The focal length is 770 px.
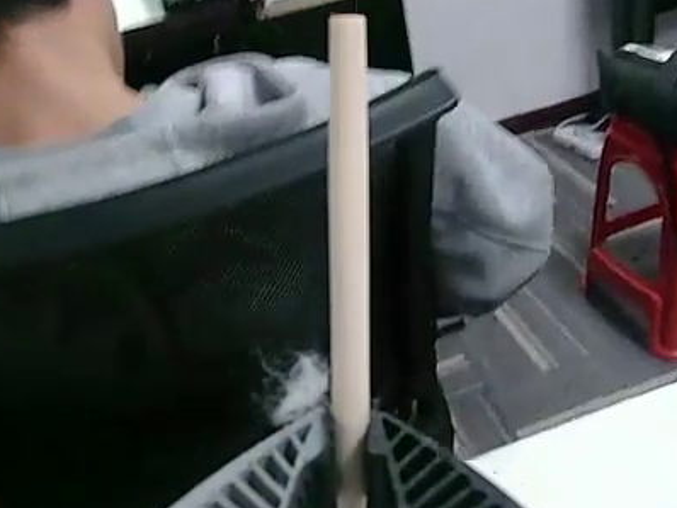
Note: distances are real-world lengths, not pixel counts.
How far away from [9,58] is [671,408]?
461 mm

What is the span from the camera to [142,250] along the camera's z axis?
0.49m

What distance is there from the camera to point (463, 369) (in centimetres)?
153.7

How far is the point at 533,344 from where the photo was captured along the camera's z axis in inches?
60.86

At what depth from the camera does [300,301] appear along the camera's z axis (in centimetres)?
55.3

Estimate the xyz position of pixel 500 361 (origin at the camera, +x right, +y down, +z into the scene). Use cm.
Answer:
(32.8, 21.7, 152.7)

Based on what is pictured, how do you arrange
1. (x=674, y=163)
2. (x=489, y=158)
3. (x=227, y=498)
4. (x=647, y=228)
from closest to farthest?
1. (x=227, y=498)
2. (x=489, y=158)
3. (x=674, y=163)
4. (x=647, y=228)

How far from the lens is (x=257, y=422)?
600mm

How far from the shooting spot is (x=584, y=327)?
5.093ft

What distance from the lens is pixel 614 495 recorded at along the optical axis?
39.2cm

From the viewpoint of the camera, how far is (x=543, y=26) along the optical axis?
7.205ft

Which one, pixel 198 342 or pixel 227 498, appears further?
pixel 198 342

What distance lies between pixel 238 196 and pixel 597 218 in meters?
1.24

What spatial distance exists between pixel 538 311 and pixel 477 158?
3.428 ft

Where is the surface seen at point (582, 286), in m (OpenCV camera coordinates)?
(0.537, 0.071, 1.659)

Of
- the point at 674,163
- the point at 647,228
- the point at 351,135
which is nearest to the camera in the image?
the point at 351,135

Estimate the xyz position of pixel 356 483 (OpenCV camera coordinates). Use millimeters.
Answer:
(3, 40, 132)

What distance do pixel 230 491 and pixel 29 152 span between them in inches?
18.47

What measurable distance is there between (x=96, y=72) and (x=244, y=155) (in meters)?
0.14

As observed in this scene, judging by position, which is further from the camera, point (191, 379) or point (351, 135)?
point (191, 379)

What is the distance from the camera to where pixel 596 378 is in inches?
56.26

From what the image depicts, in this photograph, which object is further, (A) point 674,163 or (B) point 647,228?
(B) point 647,228

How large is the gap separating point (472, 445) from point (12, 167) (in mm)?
1046
